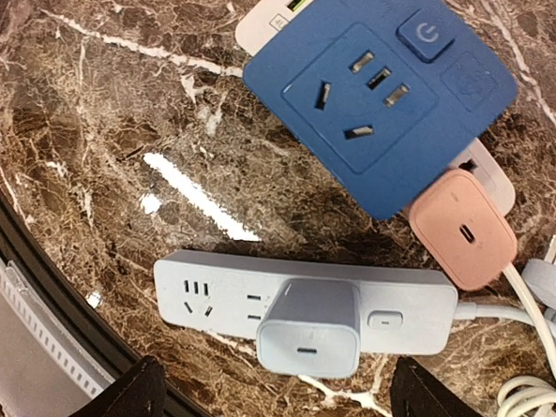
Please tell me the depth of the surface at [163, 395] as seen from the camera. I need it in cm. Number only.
9.1
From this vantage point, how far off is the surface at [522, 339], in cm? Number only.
16.2
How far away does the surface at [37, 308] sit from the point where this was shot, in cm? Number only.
26.3
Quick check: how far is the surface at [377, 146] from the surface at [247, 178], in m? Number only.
0.116
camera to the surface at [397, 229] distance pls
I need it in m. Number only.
0.172
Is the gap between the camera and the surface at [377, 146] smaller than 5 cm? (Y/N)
N.
